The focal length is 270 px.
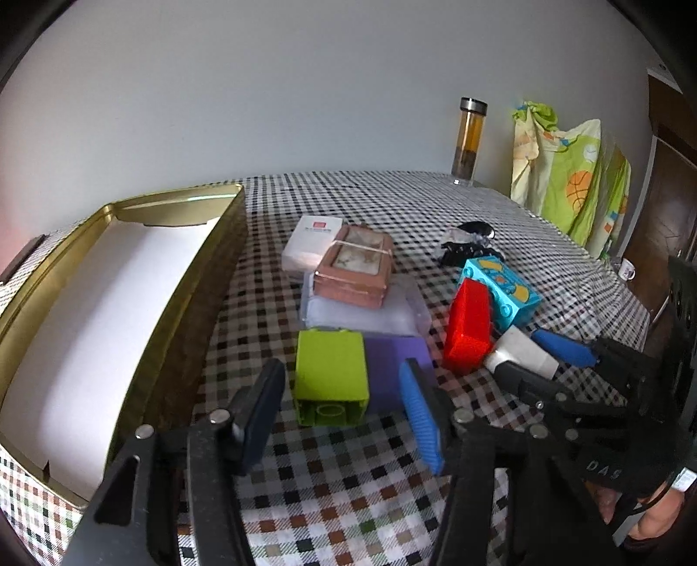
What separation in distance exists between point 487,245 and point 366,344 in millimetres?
175

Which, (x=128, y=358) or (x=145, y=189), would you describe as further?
(x=145, y=189)

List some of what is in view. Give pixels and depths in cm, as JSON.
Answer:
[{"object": "green block", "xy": [331, 370], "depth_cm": 11.1}, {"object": "checkered bench", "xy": [392, 196], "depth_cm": 39.3}, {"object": "purple block", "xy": [392, 370], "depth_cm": 12.6}, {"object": "open gold tin", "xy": [131, 270], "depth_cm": 19.3}]

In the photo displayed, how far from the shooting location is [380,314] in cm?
15.3

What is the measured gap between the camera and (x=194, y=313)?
132 mm

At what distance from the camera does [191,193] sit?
23.5 cm

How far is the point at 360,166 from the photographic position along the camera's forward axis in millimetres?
510

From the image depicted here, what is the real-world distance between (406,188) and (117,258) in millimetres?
449

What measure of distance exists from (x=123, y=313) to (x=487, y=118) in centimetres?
81.5

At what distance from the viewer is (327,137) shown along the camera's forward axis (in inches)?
17.61

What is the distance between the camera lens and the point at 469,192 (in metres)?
0.488

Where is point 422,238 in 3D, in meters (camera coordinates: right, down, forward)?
(0.091, -0.066, 0.282)

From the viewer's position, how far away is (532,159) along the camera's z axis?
0.522m

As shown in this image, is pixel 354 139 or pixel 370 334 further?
pixel 354 139

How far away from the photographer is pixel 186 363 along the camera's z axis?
0.118 m

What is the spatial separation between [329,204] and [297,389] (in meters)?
0.284

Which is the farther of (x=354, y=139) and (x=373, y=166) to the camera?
(x=373, y=166)

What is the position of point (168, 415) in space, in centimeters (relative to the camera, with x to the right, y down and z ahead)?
(-7.6, 5.2, 9.1)
